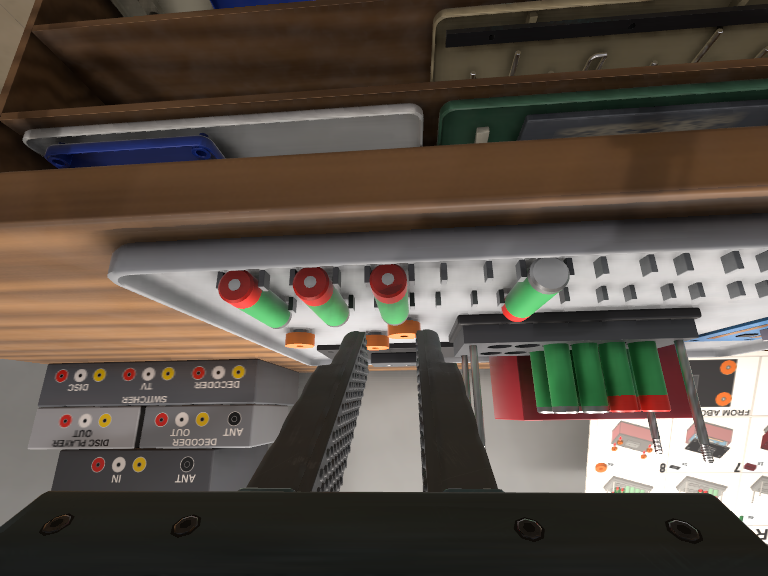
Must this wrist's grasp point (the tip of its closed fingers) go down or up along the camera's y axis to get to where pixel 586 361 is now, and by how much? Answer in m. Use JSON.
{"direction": "down", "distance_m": 0.021}

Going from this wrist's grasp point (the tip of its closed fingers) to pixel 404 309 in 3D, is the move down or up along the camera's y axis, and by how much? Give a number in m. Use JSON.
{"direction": "up", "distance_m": 0.022}

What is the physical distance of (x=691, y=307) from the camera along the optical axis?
0.919 feet

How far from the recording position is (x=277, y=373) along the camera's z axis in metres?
0.609

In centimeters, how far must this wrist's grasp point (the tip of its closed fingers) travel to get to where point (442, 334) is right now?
17.0

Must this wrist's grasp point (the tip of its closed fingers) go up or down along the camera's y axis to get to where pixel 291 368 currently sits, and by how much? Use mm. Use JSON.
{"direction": "down", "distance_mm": 108}

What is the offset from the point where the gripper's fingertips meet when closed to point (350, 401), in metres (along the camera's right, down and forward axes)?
(-0.017, 0.010, -0.058)

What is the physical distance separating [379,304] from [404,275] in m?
0.026

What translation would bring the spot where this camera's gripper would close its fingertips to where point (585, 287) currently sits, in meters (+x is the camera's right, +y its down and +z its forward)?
(0.117, -0.035, 0.025)

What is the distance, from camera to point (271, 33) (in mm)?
532

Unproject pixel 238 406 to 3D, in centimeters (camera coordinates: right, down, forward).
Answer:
(-19.9, 16.2, 52.0)

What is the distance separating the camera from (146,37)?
535mm

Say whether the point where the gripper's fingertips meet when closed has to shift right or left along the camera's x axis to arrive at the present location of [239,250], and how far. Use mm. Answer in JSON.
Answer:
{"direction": "left", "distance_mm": 65}

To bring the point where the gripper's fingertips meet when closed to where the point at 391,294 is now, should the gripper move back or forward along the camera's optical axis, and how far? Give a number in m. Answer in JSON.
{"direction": "back", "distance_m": 0.025}

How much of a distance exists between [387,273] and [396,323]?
59 mm

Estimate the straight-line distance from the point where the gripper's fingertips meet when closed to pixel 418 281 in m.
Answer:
0.042

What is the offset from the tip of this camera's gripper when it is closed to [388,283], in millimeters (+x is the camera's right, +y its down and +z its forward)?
(-2, -36, -23)

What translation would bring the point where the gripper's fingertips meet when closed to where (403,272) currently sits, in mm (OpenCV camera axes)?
(5, -42, -21)

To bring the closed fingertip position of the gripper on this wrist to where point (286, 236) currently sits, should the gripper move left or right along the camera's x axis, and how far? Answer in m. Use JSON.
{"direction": "left", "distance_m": 0.046}

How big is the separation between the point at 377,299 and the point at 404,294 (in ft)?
0.046
